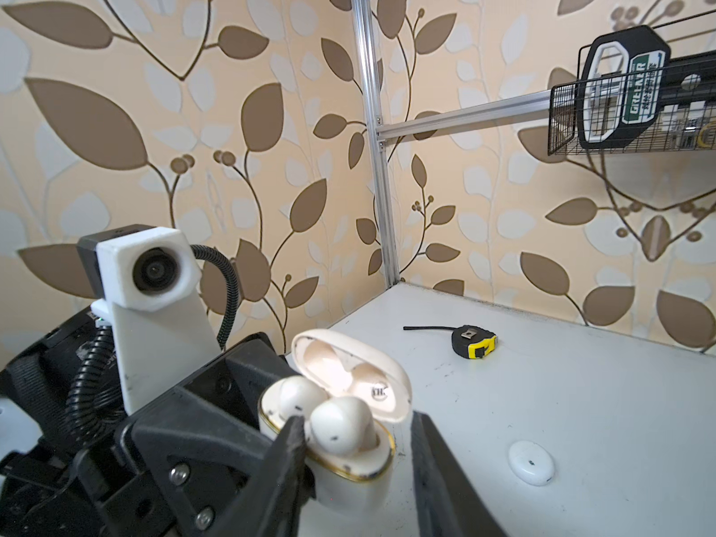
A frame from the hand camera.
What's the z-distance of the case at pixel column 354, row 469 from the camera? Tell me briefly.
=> Somewhere near 95 mm.
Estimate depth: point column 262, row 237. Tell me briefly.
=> It's 676 mm away.
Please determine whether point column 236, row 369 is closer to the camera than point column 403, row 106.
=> yep
